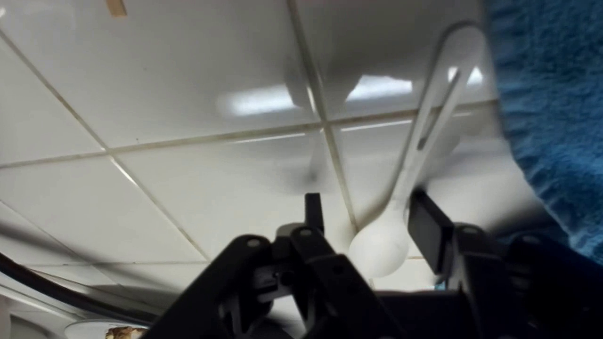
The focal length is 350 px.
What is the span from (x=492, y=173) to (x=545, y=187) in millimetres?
19

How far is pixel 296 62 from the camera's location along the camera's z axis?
0.121m

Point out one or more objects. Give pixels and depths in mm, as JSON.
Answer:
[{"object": "white spoon", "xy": [381, 245], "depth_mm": 203}]

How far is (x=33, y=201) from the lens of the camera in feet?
0.715

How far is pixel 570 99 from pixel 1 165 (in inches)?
10.54

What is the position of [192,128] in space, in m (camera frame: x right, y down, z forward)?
(-0.049, -0.019, 0.152)

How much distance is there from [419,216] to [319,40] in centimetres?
8.9

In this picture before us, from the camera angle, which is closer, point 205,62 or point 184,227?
point 205,62

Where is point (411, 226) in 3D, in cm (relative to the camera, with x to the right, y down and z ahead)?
(5.1, 2.6, 16.5)

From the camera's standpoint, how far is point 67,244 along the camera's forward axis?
260 mm

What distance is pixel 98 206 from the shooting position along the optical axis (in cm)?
21.2

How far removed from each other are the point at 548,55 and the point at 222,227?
0.178 m

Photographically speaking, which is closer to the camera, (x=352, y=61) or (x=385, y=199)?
(x=352, y=61)

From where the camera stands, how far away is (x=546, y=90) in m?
0.112

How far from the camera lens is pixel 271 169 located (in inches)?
6.51

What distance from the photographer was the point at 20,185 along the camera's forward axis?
0.677 feet

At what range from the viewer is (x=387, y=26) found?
0.352ft

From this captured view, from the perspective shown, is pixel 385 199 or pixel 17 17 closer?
pixel 17 17
